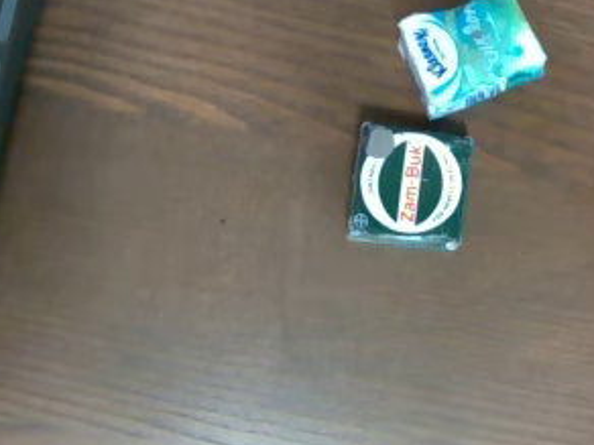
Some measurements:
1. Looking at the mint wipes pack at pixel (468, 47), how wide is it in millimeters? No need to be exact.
69
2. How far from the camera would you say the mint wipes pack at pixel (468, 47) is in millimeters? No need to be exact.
357
